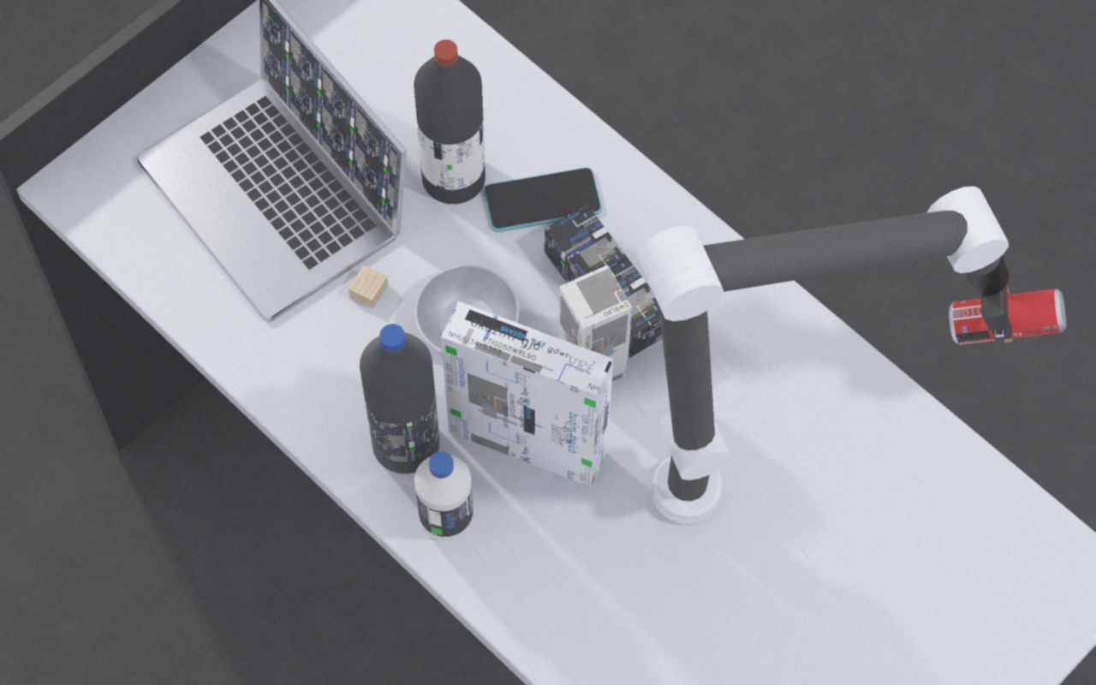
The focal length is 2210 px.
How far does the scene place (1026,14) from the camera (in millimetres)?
4224

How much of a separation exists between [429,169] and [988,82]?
1.574m

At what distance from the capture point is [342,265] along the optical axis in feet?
9.713

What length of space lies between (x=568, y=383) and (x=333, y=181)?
0.597 metres

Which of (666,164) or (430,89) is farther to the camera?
(666,164)

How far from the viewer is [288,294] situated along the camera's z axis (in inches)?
115.76

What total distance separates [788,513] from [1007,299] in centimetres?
40.7

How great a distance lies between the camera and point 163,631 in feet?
12.020

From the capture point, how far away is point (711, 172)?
4.064m

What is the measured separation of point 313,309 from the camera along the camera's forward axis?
2944mm

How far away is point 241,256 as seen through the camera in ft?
9.729

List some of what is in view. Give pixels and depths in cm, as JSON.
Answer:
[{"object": "block", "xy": [368, 287], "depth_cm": 293.1}, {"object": "box", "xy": [597, 317], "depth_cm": 272.2}]

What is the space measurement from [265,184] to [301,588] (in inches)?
36.59

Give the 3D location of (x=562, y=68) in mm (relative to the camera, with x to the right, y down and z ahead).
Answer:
(28, -517, 4164)

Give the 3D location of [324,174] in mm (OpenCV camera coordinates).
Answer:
(-306, -230, 3022)

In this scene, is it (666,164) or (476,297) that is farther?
(666,164)

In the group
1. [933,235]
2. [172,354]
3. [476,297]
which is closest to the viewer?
[933,235]

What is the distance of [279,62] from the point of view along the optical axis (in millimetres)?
3002
